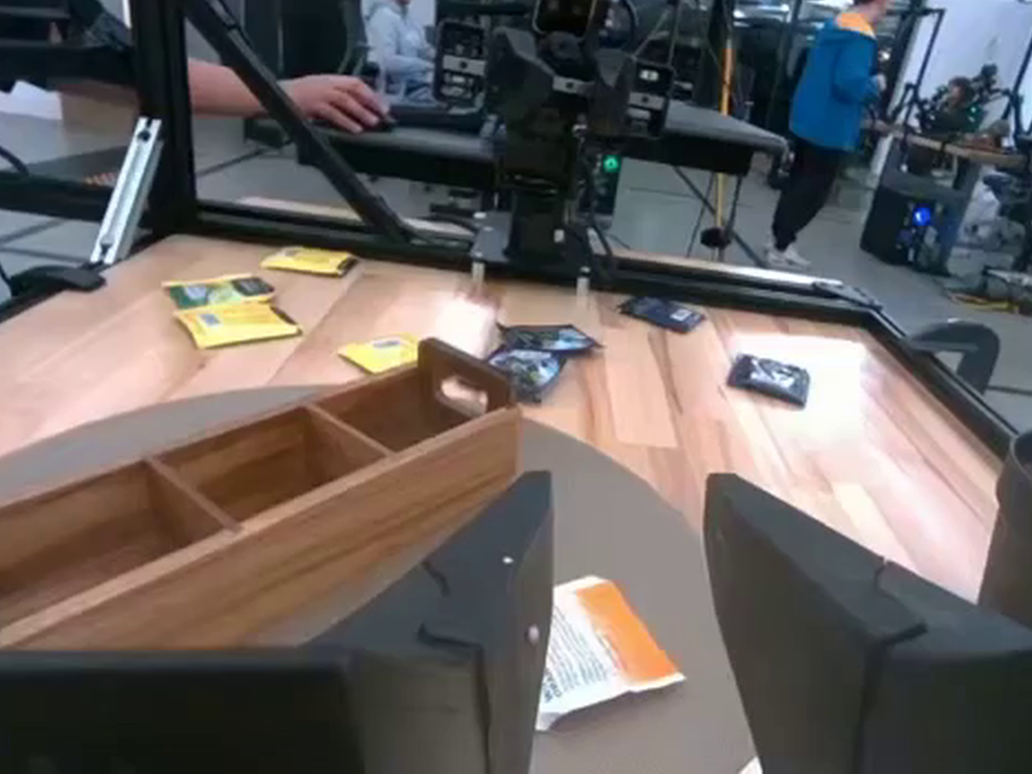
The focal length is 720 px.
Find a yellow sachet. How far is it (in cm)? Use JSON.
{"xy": [226, 323], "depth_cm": 53.1}
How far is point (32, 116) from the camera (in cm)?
469.4
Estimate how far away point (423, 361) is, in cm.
40.9
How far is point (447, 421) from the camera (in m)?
0.418
